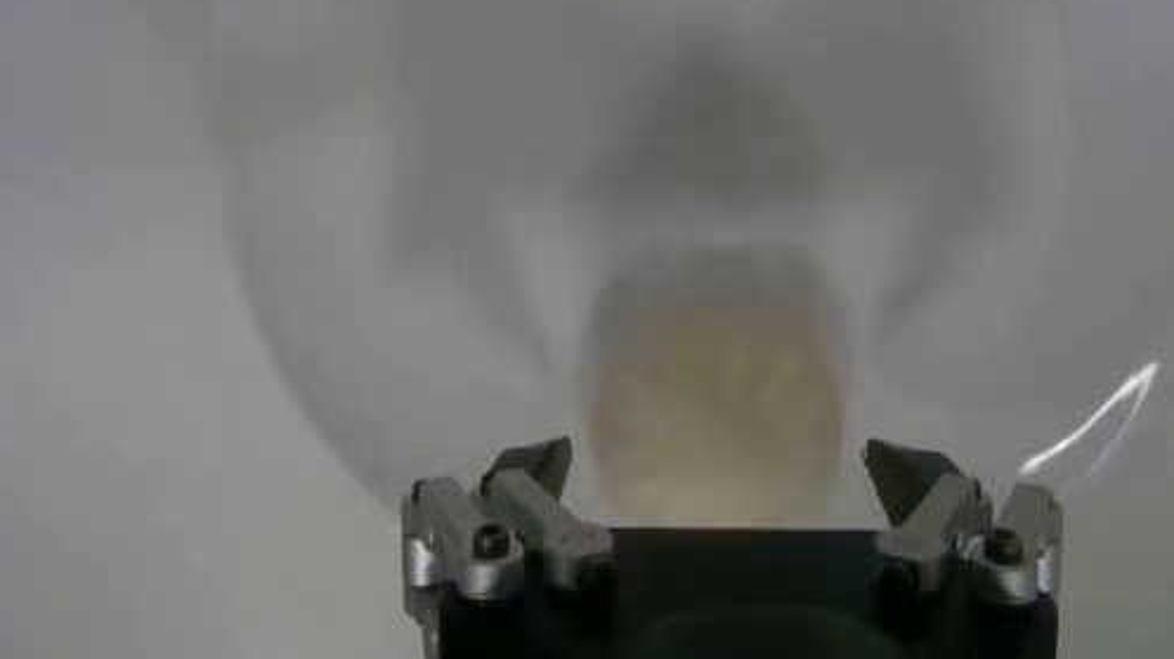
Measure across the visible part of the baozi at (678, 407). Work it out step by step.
Real size ≈ 8.6 cm
Edges: (591, 407), (837, 407)
Apparent size = 837 - 591 = 246 px
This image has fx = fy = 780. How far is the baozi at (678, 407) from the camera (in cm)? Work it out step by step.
Depth = focal length × real size / apparent size = 780 × 8.6 / 246 = 27.3 cm
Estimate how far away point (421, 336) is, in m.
0.251
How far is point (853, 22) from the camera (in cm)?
25.6
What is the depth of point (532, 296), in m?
0.255
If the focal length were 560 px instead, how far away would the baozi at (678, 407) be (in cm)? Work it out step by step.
Depth = focal length × real size / apparent size = 560 × 8.6 / 246 = 19.6 cm
